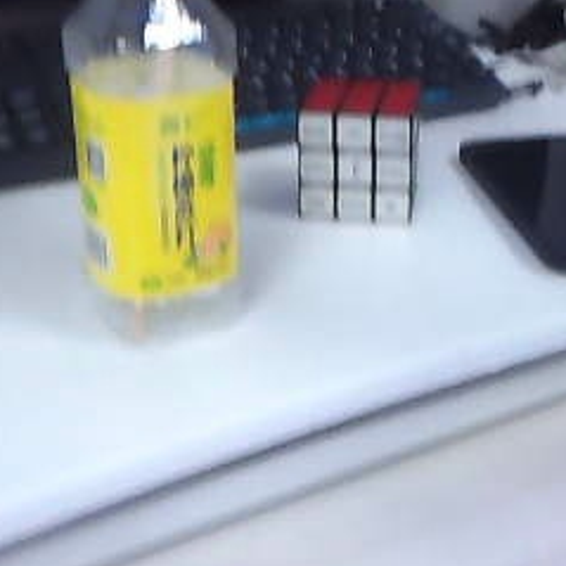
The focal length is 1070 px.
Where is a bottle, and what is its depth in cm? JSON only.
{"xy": [148, 39], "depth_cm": 39.0}
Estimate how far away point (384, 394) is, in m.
0.420
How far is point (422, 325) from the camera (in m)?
0.452
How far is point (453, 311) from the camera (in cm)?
46.2
